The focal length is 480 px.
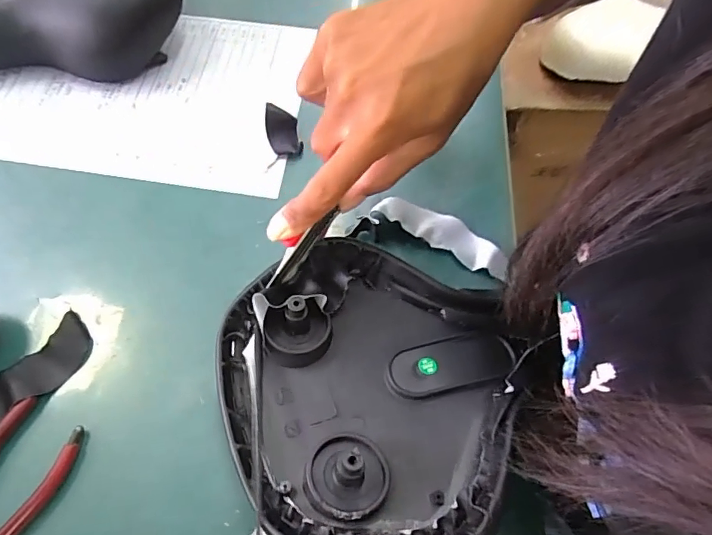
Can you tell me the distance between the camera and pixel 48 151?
389mm

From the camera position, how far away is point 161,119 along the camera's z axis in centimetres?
42.7

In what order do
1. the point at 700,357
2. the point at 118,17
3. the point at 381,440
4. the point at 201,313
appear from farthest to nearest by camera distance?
the point at 118,17 → the point at 201,313 → the point at 381,440 → the point at 700,357

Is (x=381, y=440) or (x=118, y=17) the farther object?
(x=118, y=17)

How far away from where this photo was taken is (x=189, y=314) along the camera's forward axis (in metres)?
0.326

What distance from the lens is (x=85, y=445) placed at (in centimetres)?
27.0

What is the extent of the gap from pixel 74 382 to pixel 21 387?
0.115 ft

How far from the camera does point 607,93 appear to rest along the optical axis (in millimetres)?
788

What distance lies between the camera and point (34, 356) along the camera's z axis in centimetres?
29.0

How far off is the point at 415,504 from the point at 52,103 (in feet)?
1.472

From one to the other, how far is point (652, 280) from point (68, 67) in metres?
0.481

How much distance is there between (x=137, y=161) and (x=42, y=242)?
10.4 cm

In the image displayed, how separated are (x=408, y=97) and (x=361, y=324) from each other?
0.407 ft

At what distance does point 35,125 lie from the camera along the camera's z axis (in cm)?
40.6

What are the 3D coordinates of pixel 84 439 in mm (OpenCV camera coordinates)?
(-173, 109, 271)

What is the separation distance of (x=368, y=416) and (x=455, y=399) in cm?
4.9

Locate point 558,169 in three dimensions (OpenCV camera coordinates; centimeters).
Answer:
(40.2, -19.0, 109.1)

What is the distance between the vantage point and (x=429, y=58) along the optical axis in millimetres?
233

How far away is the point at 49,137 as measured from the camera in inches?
15.71

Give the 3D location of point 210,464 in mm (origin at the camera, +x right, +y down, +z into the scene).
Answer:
(-91, 123, 276)

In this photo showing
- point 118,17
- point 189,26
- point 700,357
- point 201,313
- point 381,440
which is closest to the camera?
point 700,357

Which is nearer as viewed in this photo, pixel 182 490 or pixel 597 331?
pixel 597 331

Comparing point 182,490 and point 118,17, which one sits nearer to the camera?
point 182,490
